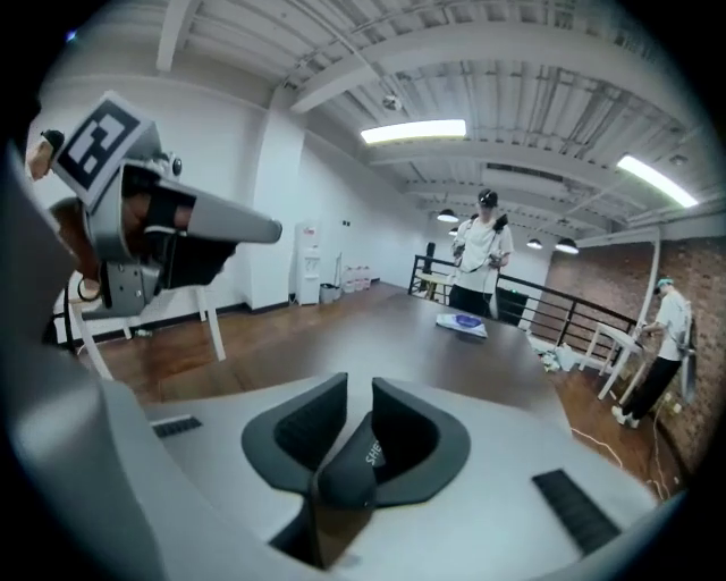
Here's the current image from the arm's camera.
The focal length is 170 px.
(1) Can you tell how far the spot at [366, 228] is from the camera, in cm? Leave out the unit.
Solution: 373.1
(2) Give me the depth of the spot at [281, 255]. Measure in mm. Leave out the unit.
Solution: 2147
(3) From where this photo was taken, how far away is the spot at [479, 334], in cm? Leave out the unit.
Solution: 63.0
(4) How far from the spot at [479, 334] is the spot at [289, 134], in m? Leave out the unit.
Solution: 2.682
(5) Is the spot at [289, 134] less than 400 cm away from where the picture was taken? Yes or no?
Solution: Yes.
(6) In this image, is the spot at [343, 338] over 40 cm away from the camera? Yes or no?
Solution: Yes.
